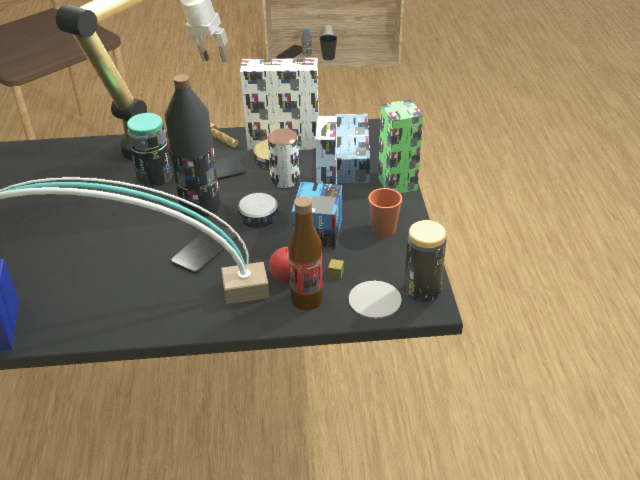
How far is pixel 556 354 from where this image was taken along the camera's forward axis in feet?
7.050

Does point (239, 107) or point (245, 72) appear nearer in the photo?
point (245, 72)

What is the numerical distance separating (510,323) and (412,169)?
29.97 inches

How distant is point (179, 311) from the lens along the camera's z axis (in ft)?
4.767

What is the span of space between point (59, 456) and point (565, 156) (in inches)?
79.62

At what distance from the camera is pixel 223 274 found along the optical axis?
1.470 meters

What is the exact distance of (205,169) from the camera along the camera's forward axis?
160.1cm

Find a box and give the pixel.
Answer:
(323, 210)

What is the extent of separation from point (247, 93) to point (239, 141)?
0.538 feet

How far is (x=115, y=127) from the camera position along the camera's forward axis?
10.221 feet

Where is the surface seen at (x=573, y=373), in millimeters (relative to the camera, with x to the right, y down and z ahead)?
(683, 360, 2096)

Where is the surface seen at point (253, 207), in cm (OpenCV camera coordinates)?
(-14.0, -6.8, 163.8)

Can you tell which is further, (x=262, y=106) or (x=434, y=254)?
(x=262, y=106)

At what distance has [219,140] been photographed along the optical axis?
190.7 centimetres

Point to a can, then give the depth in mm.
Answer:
(283, 158), 1691 mm

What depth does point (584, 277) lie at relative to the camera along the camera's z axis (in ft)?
7.830

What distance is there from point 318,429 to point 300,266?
0.733 metres

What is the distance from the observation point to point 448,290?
4.865 feet

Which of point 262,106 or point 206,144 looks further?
point 262,106
